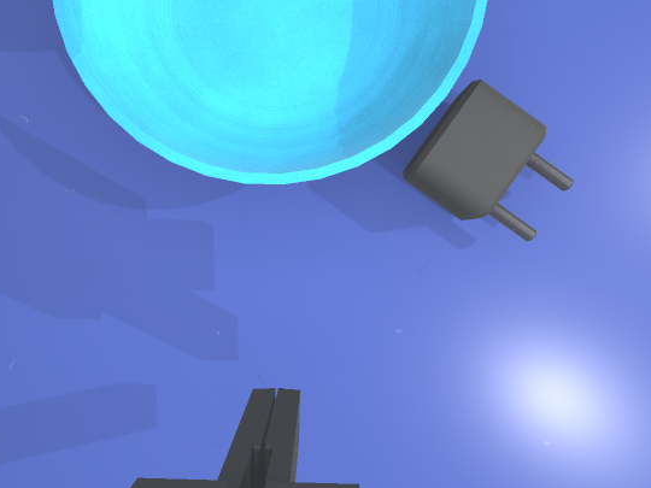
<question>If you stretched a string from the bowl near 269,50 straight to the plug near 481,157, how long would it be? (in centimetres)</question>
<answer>Close to 7.5 centimetres.</answer>
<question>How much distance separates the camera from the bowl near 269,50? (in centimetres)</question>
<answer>Maybe 14.0 centimetres.</answer>
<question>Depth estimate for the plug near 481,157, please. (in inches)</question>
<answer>Depth: 4.8 inches.</answer>
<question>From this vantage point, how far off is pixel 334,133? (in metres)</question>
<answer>Depth: 0.133 metres.</answer>
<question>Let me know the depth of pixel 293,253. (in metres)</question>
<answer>Its depth is about 0.146 metres.</answer>
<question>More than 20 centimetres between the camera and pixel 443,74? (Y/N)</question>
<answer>N</answer>
